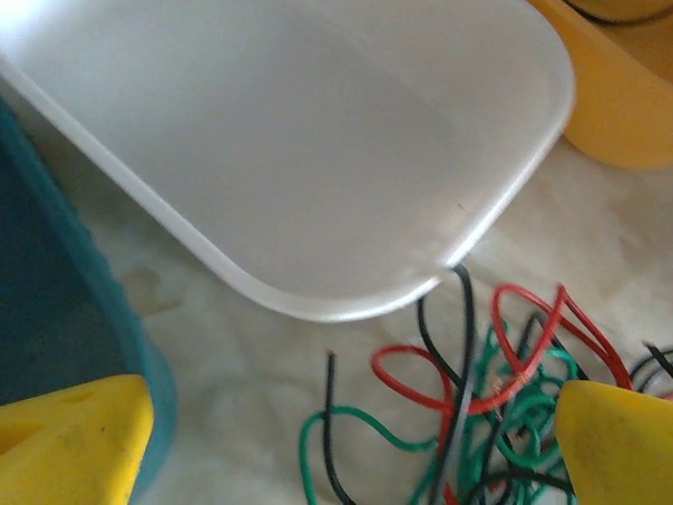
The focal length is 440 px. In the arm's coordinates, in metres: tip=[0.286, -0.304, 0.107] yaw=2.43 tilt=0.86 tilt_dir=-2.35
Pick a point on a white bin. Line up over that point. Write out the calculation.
White bin: at (312, 126)
Where the gripper would land: (333, 413)
Error right in the picture: about -0.015 m
Error up in the picture: about 0.135 m
Picture right, in the arm's axes = (cos(yaw), sin(yaw)) = (cos(2.43), sin(2.43)) = (-0.757, 0.653)
Picture up, in the arm's axes = (-sin(yaw), cos(yaw)) = (-0.653, -0.757)
Move = error right * picture right + error up * picture up = -0.015 * (-0.757, 0.653) + 0.135 * (-0.653, -0.757) = (-0.077, -0.112) m
Goal = tip + move = (0.286, -0.304) + (-0.077, -0.112) = (0.209, -0.416) m
Length of the move = sqrt((-0.077)^2 + (-0.112)^2) = 0.136 m
Lined up to begin with (within 0.02 m)? 0.136 >= 0.02, so no
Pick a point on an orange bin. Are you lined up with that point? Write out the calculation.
Orange bin: at (641, 80)
Where the gripper would land: (333, 413)
Error right in the picture: about 0.116 m
Error up in the picture: about 0.123 m
Picture right, in the arm's axes = (cos(yaw), sin(yaw)) = (cos(2.43), sin(2.43)) = (-0.757, 0.653)
Picture up, in the arm's axes = (-sin(yaw), cos(yaw)) = (-0.653, -0.757)
Move = error right * picture right + error up * picture up = 0.116 * (-0.757, 0.653) + 0.123 * (-0.653, -0.757) = (-0.168, -0.017) m
Goal = tip + move = (0.286, -0.304) + (-0.168, -0.017) = (0.118, -0.321) m
Length of the move = sqrt((-0.168)^2 + (-0.017)^2) = 0.169 m
Lined up (within 0.02 m)? 0.169 >= 0.02, so no
